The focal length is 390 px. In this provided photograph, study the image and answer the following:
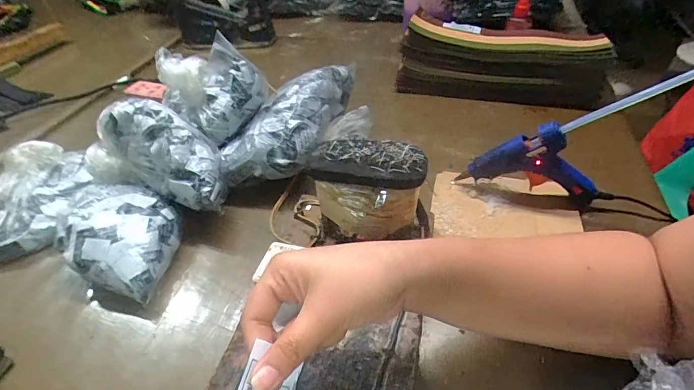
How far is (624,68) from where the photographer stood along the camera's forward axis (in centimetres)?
207.4

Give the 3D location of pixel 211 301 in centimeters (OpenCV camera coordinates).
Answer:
(-13.3, 10.4, 38.3)

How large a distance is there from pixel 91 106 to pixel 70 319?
486mm

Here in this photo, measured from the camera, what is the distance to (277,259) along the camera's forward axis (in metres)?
0.25

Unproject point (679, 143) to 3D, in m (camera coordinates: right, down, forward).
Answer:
(1.161, -0.180, 1.366)

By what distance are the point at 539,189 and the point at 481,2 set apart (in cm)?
52.8

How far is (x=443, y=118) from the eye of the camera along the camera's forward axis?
0.65 m

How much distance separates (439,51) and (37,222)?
1.955 feet

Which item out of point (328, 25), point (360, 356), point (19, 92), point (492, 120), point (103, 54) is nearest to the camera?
point (360, 356)

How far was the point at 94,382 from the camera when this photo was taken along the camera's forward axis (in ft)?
1.07

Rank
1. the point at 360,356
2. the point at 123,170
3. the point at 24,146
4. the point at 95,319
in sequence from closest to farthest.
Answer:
1. the point at 360,356
2. the point at 95,319
3. the point at 123,170
4. the point at 24,146

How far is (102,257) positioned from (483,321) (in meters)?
0.35

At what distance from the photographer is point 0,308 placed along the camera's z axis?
0.40m

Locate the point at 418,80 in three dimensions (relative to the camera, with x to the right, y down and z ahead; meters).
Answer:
(0.120, -0.192, 0.657)

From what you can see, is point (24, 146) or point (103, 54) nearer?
point (24, 146)

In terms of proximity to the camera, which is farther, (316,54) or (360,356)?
(316,54)

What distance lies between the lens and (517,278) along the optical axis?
0.856ft

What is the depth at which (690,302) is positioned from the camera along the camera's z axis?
0.831ft

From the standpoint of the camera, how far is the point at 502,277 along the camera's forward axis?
0.26m

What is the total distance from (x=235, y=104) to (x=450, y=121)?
0.35 m

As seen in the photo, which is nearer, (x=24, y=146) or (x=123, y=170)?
(x=123, y=170)

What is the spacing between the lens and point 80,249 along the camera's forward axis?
38.2 cm

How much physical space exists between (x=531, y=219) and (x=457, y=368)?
7.77 inches
